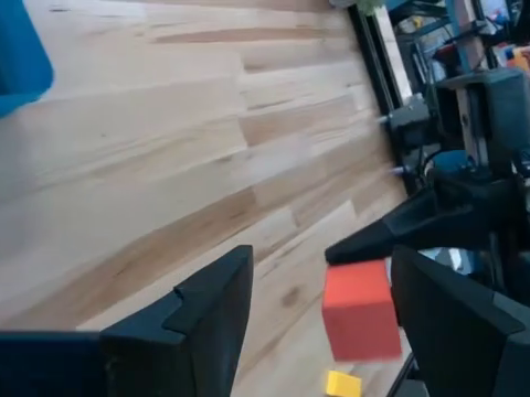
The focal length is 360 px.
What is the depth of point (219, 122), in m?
0.423
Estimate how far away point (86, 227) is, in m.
0.301
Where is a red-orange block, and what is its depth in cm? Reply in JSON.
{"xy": [358, 304], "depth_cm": 14.9}
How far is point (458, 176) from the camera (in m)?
0.174
